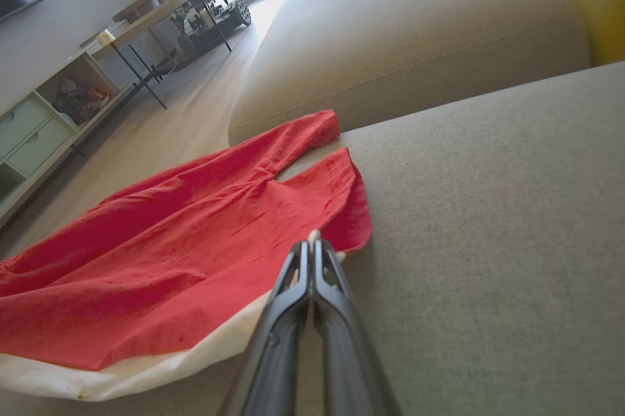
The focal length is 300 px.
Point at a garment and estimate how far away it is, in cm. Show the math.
Pixel: (119, 291)
Edge pixels: (11, 354), (348, 155)
Size in pixels = sqrt((348 - 11)^2 + (354 - 155)^2) = 391 px
Real size ≈ 25.4 cm
Distance from the camera = focal length * real size / size in pixels = 300 * 25.4 / 391 = 19.5 cm
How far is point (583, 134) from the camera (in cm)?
17.8
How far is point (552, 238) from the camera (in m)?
0.14
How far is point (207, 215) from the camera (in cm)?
25.0
